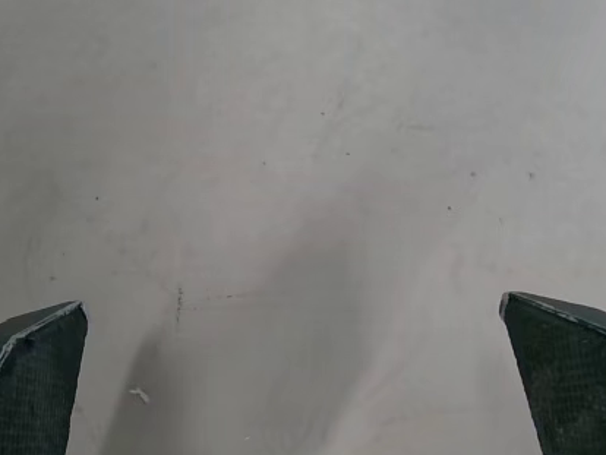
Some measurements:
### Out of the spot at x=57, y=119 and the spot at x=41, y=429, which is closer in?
Pretty sure it's the spot at x=41, y=429.

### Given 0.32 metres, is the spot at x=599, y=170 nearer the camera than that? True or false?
True.

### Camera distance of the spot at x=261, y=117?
0.163 metres or so.

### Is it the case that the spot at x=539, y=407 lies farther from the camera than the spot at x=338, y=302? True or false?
False.

